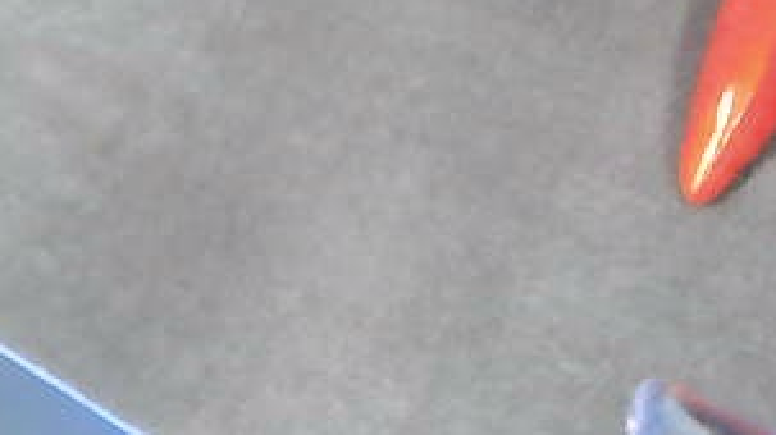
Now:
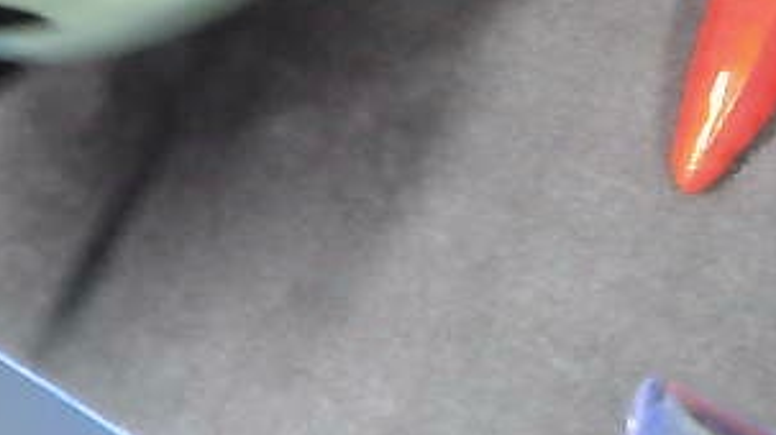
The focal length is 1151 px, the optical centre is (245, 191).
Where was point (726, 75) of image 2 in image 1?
[731, 93]
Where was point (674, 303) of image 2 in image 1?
[681, 310]
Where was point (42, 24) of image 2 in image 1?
moved
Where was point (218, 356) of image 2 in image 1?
[234, 359]
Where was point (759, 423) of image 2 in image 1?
[763, 425]
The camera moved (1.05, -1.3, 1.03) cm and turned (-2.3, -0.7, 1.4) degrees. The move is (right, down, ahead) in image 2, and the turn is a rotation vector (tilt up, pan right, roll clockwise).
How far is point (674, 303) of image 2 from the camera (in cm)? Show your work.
Same point in image 1: (681, 310)
Lens distortion: small
Corrected for the turn = (681, 310) rotated by (2.3, 0.7, -1.4) degrees = (698, 253)
Parallax in y = 253 − 303 = -50 px
Pixels from centre = 253 − 191 = 62 px
Depth = (focal length × move down − pixels from centre × move ahead) ÷ parallax = (1151 × (-1.3) − 62 × 1.03) ÷ (-50) = (-1496.3 − 63.86) ÷ (-50) = -1560.16 ÷ (-50) = 31.2 cm
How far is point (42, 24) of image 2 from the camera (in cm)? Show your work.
Same point in image 1: it moved, so can't triangulate
Estimated depth ≈ 31.8 cm
